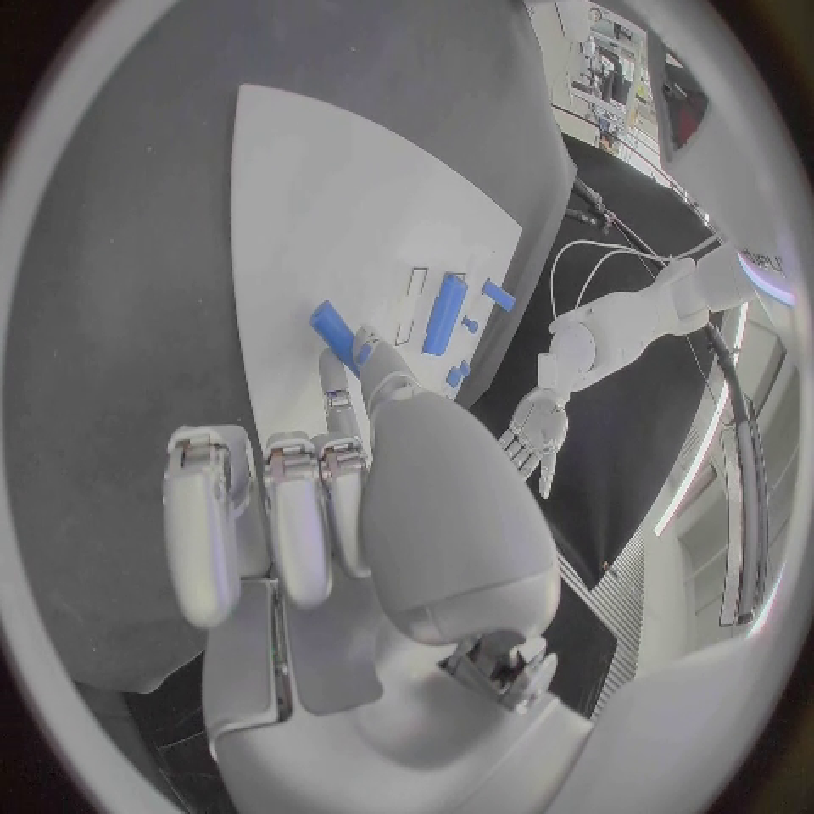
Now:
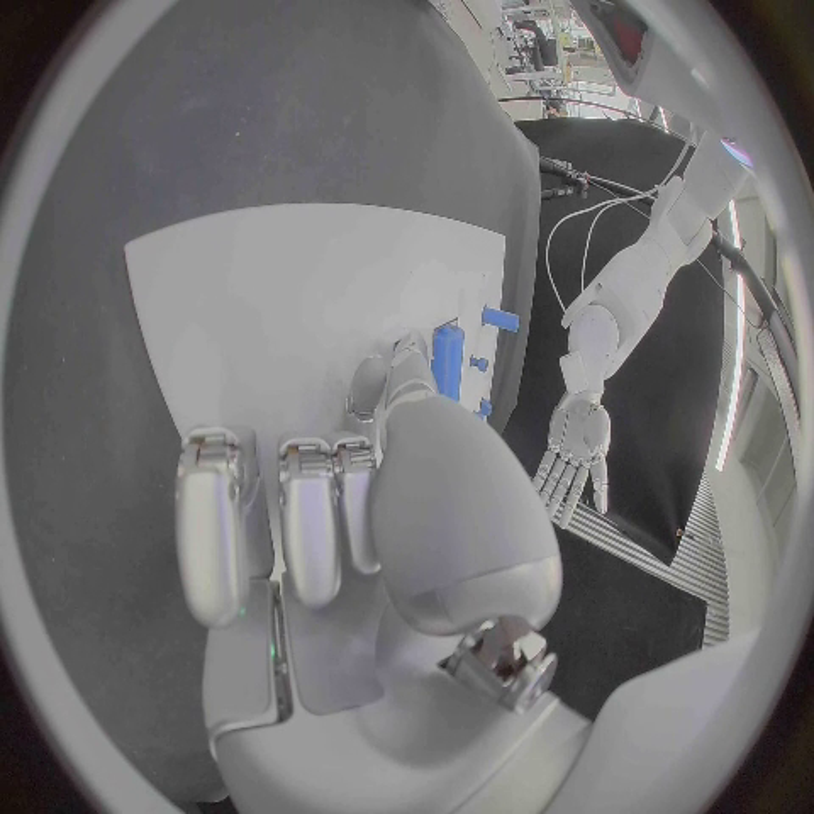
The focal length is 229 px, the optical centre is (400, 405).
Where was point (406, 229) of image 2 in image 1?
[446, 183]
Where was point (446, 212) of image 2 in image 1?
[480, 184]
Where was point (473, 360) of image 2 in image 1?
[466, 320]
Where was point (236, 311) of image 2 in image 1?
[309, 183]
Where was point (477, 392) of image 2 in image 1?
[462, 350]
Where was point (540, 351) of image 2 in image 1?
[525, 340]
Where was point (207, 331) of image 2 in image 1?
[283, 188]
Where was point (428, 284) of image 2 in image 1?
[449, 235]
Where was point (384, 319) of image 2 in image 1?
[410, 246]
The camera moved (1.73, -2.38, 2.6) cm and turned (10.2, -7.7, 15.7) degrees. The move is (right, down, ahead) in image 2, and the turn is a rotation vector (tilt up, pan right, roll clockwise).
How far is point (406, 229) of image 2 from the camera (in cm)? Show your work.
In image 1: (446, 183)
Lens distortion: too large to triangulate
Depth by eye: about 14.1 cm
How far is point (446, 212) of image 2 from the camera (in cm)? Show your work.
In image 1: (480, 184)
Lens distortion: too large to triangulate
Depth by eye: about 17.5 cm
